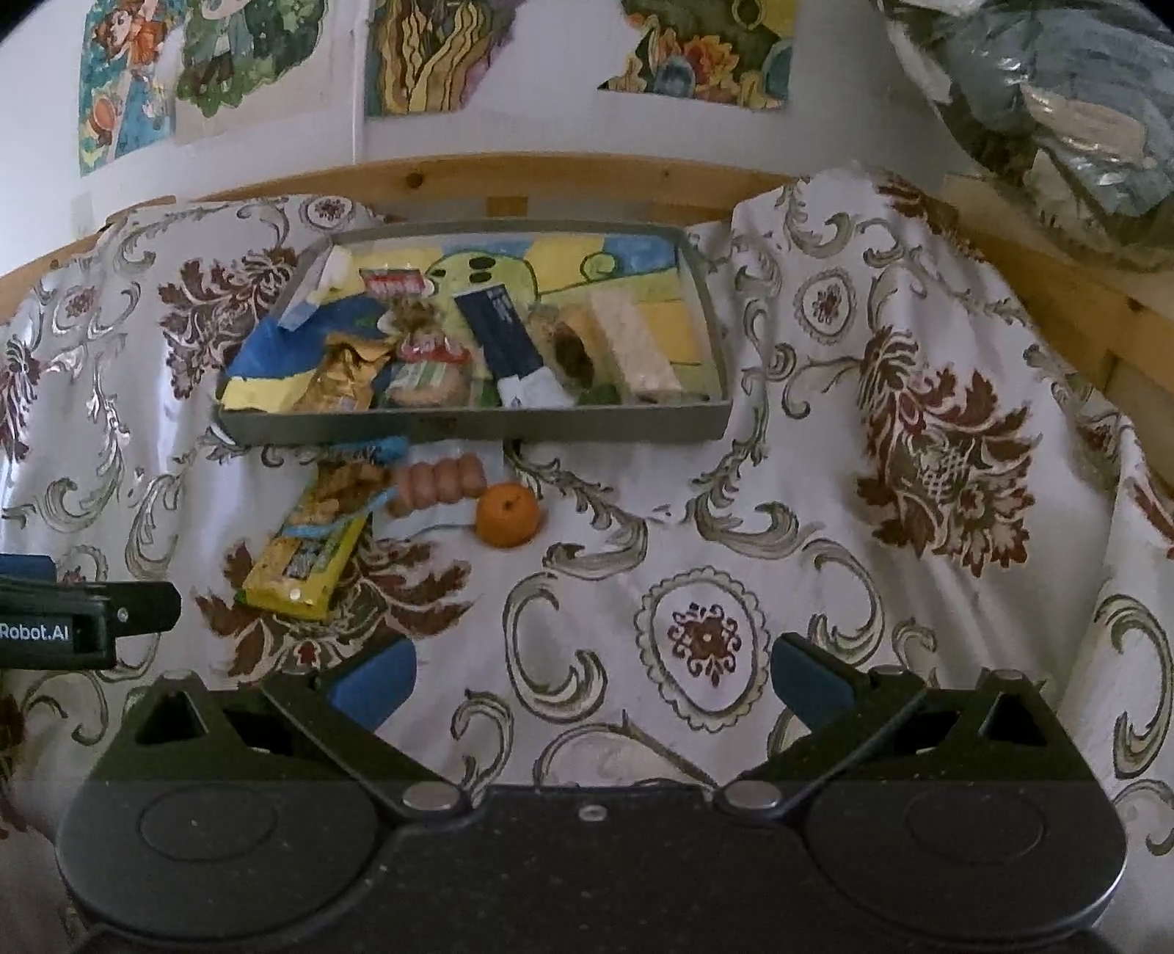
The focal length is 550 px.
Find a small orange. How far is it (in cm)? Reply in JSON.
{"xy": [509, 514], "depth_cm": 30.0}
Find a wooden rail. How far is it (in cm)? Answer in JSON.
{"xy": [587, 178], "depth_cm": 52.8}
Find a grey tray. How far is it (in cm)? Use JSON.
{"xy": [469, 428], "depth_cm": 33.9}
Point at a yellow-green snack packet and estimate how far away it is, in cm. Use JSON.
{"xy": [303, 561], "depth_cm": 26.8}
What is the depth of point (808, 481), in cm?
32.5
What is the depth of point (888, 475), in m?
0.27
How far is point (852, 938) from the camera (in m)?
0.03
